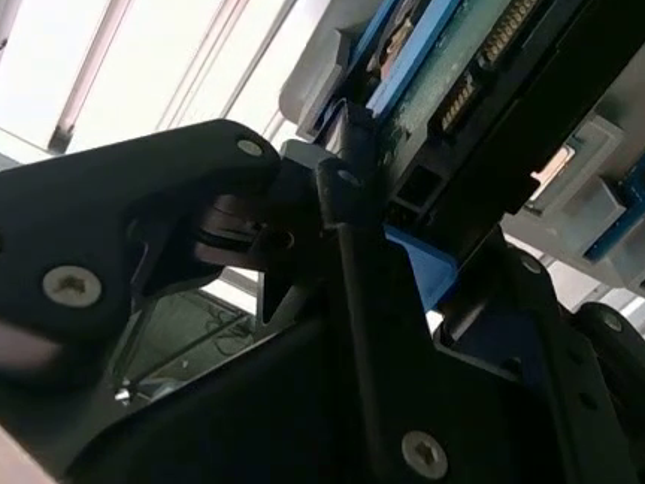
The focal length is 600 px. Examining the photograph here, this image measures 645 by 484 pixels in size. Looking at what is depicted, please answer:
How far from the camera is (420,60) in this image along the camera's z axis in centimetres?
13.7

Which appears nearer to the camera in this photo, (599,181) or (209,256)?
(209,256)

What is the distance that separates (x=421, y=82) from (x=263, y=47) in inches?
5.53

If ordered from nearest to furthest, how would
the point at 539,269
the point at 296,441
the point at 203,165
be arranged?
1. the point at 296,441
2. the point at 203,165
3. the point at 539,269

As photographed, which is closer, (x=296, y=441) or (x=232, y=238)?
(x=296, y=441)

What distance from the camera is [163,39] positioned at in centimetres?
25.6

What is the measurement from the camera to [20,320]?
65 mm

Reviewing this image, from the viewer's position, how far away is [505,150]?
0.109 metres

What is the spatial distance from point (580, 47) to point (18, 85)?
258mm

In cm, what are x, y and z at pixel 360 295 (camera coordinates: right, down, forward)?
(0.5, 0.7, 8.4)

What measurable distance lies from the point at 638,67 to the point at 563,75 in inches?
6.60

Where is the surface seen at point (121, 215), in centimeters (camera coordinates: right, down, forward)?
(-2.7, -0.4, 8.3)

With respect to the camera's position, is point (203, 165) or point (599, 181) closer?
point (203, 165)

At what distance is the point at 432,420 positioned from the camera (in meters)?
0.071

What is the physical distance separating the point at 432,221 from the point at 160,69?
188mm

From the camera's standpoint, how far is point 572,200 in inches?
10.85

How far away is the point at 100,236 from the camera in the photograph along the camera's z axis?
0.078 meters

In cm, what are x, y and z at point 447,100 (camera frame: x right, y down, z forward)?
(2.4, -2.7, 11.2)

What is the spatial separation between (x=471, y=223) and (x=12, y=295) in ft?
0.268

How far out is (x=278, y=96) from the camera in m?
0.266

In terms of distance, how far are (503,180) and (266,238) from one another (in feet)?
0.153

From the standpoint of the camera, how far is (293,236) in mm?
110

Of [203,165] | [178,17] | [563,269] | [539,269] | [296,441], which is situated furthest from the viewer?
[563,269]
